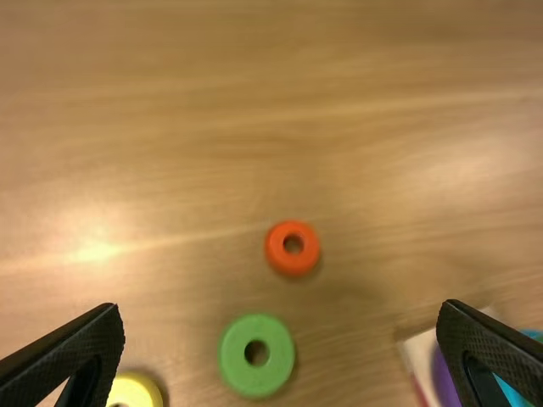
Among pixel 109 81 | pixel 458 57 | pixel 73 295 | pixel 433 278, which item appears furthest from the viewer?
pixel 458 57

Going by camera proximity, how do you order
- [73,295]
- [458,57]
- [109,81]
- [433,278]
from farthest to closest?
1. [458,57]
2. [109,81]
3. [433,278]
4. [73,295]

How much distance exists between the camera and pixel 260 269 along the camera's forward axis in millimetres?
258

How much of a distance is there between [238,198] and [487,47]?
39.6 centimetres

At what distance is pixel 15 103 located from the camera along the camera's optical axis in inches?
11.13

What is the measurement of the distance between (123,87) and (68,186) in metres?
0.108

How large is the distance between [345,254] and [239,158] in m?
0.124

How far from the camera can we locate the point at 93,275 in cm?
23.6

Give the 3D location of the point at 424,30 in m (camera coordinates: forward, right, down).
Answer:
(0.421, 0.192, -0.220)

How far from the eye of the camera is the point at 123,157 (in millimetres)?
278

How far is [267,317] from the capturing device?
0.740ft

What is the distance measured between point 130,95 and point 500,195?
371mm

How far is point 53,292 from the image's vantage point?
0.745ft

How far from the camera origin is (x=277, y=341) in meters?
0.220

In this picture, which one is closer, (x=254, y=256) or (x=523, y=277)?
(x=254, y=256)

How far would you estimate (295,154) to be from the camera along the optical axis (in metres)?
0.308

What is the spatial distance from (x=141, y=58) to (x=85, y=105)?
0.075 metres

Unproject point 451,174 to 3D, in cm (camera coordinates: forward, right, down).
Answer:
(32.9, 17.7, -2.8)

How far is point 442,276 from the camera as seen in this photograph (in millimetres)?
280

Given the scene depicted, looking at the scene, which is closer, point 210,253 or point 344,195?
point 210,253

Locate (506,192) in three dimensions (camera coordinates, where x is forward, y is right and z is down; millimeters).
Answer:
(332, 235, -10)

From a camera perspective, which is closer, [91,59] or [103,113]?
[103,113]

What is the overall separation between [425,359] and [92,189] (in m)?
0.278
